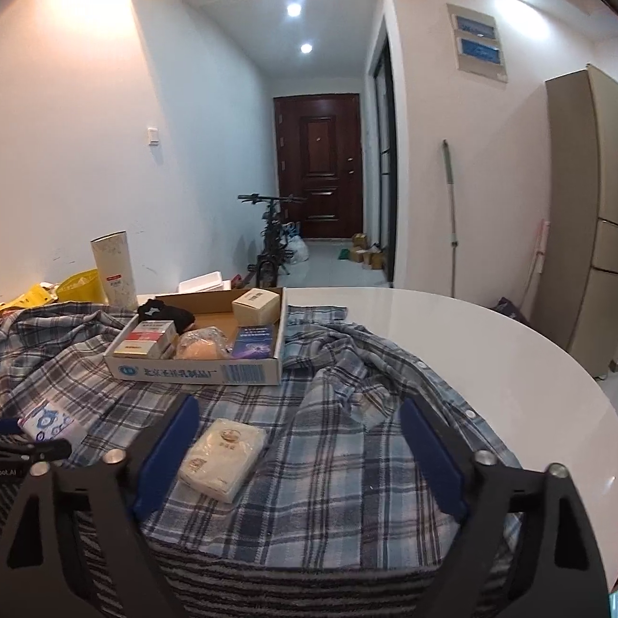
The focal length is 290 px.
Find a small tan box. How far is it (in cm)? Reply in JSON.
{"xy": [257, 304], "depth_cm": 41.5}
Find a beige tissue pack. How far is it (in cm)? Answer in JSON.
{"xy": [221, 458], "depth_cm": 21.7}
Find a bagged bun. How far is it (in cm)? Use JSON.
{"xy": [200, 347], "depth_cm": 34.0}
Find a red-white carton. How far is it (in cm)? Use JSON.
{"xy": [145, 338], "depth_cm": 35.1}
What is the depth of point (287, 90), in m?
3.169
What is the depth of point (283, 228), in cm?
278.5
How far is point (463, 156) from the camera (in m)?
1.171
